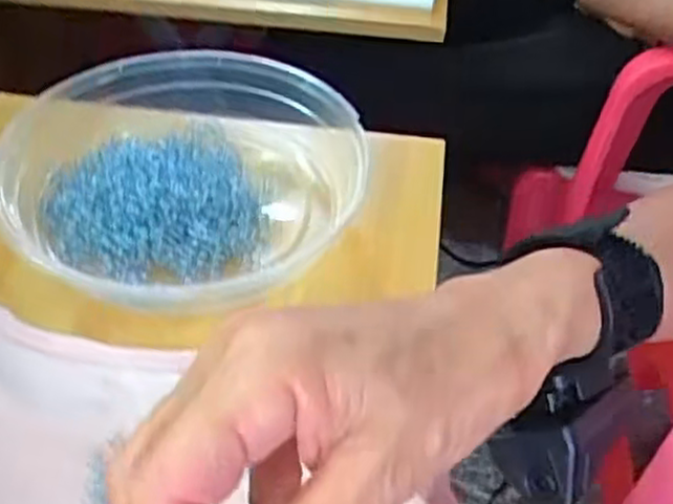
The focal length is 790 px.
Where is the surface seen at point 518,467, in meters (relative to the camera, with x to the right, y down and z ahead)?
(0.063, 0.075, 0.275)

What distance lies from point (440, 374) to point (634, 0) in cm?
59.9

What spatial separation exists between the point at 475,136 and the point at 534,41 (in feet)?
0.44

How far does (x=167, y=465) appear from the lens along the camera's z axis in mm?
185

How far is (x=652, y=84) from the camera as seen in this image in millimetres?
685

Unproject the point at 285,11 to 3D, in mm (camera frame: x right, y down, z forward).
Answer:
(-45, -215, 715)

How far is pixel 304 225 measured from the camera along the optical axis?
1.494 feet

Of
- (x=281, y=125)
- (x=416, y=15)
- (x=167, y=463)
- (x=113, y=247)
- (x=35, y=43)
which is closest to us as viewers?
(x=167, y=463)

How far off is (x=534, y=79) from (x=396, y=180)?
0.35 m

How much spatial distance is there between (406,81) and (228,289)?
0.49m

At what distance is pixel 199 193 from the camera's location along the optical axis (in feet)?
1.42

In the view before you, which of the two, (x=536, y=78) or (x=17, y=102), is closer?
(x=17, y=102)

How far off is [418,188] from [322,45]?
0.25 m

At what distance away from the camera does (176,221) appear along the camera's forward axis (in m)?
0.42

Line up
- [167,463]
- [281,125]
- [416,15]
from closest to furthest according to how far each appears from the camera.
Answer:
[167,463] < [281,125] < [416,15]

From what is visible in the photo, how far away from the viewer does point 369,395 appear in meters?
0.20

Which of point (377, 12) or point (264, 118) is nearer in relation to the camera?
point (264, 118)

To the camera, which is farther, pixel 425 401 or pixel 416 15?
pixel 416 15

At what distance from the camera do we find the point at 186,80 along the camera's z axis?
50.7cm

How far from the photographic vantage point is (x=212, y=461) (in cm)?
18.6

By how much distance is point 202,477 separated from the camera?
0.18 m

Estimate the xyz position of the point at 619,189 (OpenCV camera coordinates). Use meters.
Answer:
(0.284, -0.063, 0.805)

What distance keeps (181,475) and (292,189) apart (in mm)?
304
